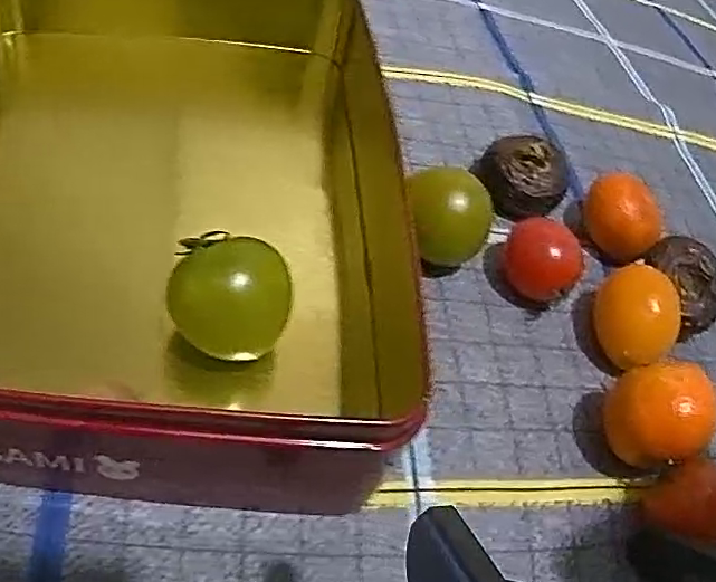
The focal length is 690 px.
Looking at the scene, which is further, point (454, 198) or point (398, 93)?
point (398, 93)

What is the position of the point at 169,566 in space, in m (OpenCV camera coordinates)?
(-0.047, 0.073, 0.165)

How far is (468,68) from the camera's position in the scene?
0.362 meters

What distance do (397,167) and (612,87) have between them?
10.07 inches

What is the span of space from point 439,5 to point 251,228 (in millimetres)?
247

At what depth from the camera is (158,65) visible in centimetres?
30.1

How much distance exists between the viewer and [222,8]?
299 millimetres

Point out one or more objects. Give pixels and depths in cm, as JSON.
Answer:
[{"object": "green tomato", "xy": [228, 297], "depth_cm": 18.6}, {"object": "red toffee tin", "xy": [72, 454], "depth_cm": 15.0}]

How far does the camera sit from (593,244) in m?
0.288

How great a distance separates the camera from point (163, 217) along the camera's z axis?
0.790 feet

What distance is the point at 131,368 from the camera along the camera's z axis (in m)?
0.199

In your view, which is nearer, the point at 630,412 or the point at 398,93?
the point at 630,412

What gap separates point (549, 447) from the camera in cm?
21.9

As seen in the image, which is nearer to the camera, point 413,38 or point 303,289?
point 303,289

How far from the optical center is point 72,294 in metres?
0.210

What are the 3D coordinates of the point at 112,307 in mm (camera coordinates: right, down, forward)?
(-79, 5, 210)

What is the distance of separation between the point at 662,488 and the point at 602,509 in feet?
0.072
